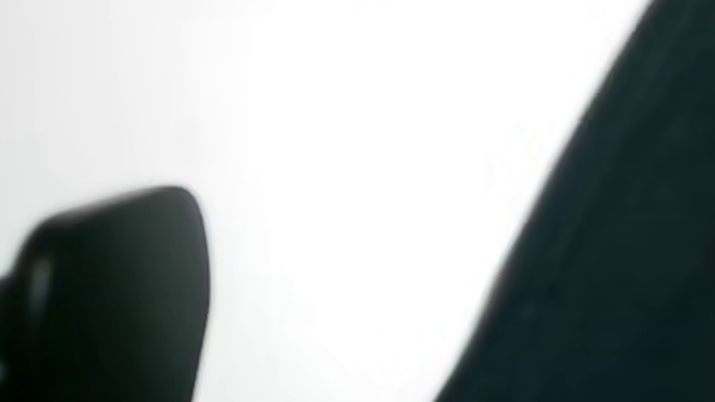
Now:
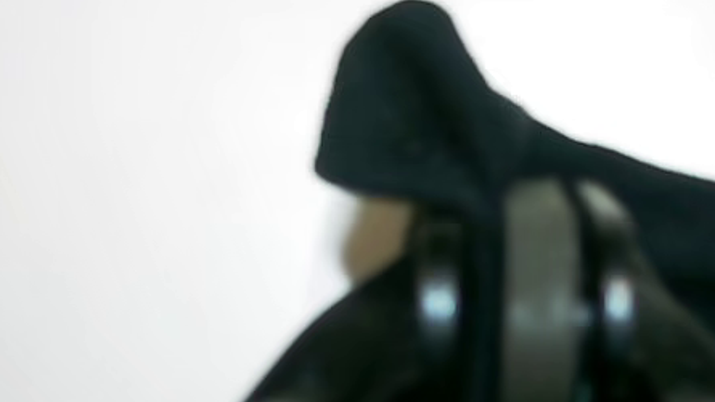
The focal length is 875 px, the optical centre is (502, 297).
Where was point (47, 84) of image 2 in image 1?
out of view
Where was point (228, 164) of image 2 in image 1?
out of view
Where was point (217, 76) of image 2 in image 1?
out of view
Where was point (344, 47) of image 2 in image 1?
out of view
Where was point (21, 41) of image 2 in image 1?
out of view
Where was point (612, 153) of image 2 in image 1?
out of view
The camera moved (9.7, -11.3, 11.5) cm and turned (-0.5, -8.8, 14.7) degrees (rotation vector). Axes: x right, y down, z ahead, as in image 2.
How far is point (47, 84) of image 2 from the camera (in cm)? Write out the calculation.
Match in image 1: out of view, so can't triangulate
Depth by eye ~ 12.7 cm
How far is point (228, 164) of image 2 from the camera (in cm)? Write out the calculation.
Match in image 1: out of view, so can't triangulate
Depth by eye ~ 12.4 cm
